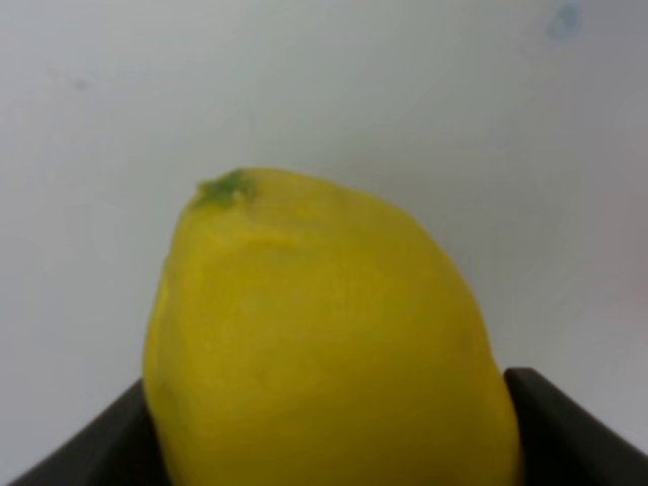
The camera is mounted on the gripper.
Give me the range from the camera to pixel <478, 136>. Give it in m. Reply in plain English. The depth is 0.151 meters.
Is pixel <620, 135> at less than 0.084 meters from the camera? Answer yes or no. No
Work out how far pixel <504, 133> is from the camera's viewpoint. Give it in m. Reply in plain English. Roughly 0.151 meters.
Can you measure pixel <588, 209> to pixel <263, 140> (m)? Reply in plain English. 0.086 meters
What's the z-distance of pixel <523, 70> from the camera (m)? Reply in plain English. Estimated at 0.146 meters.
Find the depth of pixel <32, 142>. Give it in m. Reply in plain English. Roughly 0.143 meters from the viewpoint.
